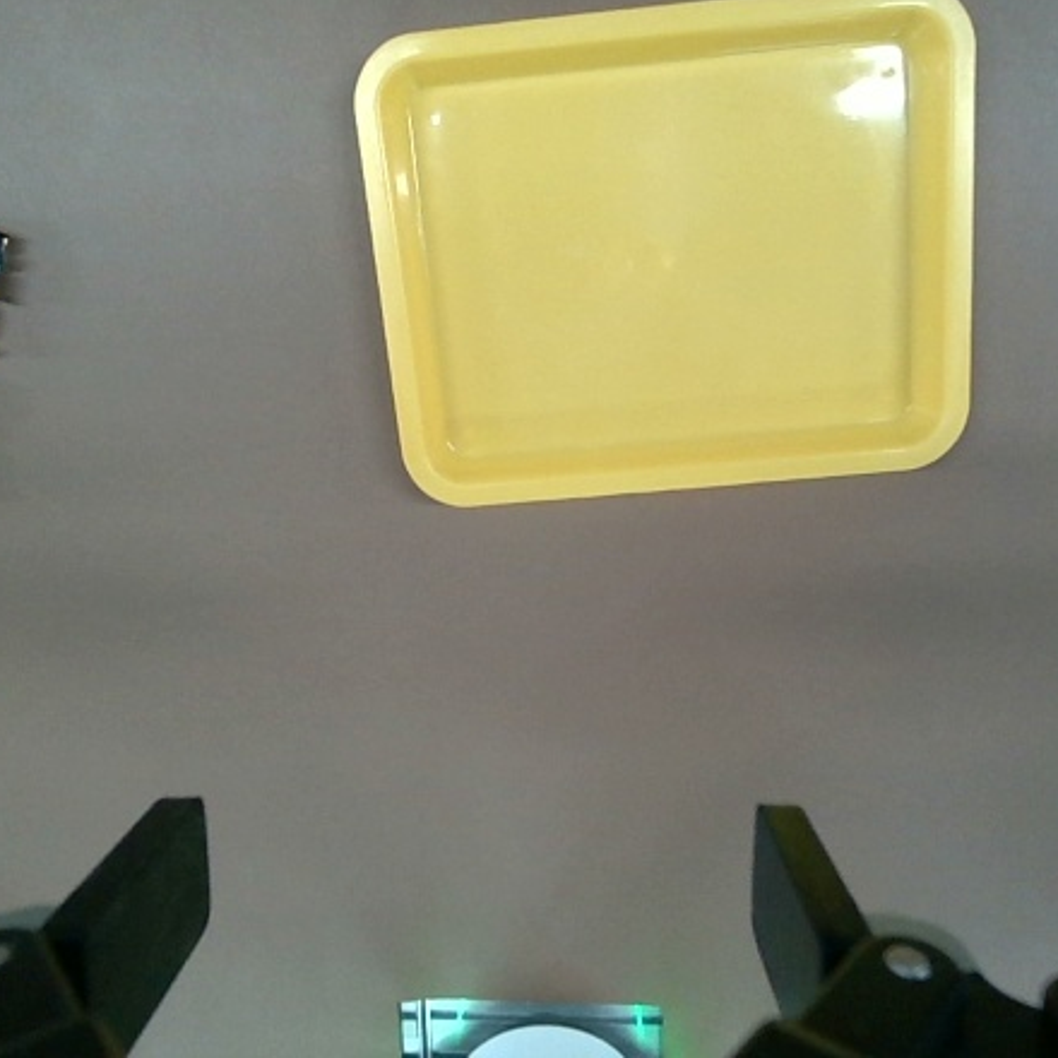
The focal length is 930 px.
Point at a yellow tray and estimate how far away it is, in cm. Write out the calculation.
Pixel: (672, 229)
Opposite edges: (378, 277), (971, 218)
Size in the image = sqrt((971 - 378)^2 + (277 - 218)^2) = 596 px
Real size ≈ 33.3 cm
Depth = focal length * real size / size in the image = 930 * 33.3 / 596 = 52.0 cm
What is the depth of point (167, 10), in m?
0.52
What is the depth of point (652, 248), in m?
0.55
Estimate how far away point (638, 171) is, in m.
0.53
